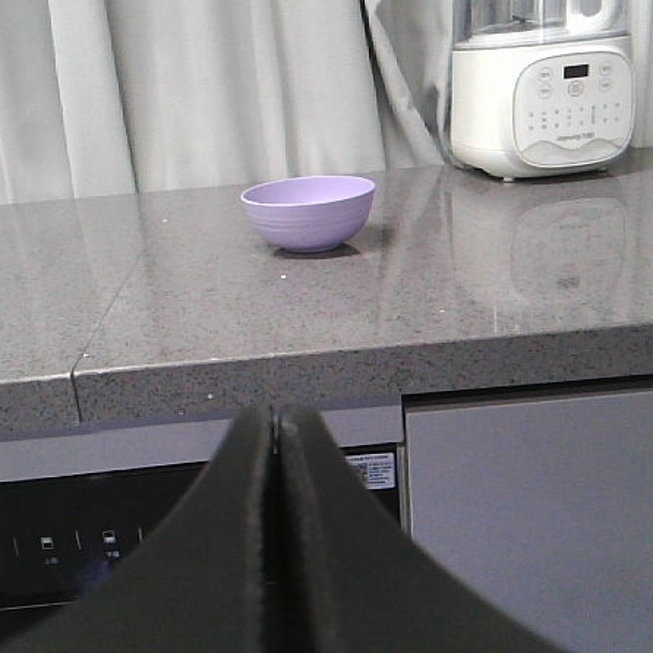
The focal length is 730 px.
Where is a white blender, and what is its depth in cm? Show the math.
Position in the image: (539, 59)
Endpoints: (453, 65), (630, 65)
Apparent size = 630 - 453 = 177 px
Real size ≈ 21.3 cm
Distance = focal length × real size / apparent size = 730 × 21.3 / 177 = 87.8 cm
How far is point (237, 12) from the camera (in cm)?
106.1
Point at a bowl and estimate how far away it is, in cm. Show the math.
Position in the image: (305, 214)
Endpoints: (248, 213), (368, 213)
Apparent size = 368 - 248 = 120 px
Real size ≈ 11.5 cm
Distance = focal length × real size / apparent size = 730 × 11.5 / 120 = 70.0 cm
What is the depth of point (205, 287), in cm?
65.7
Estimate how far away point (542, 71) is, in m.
0.871
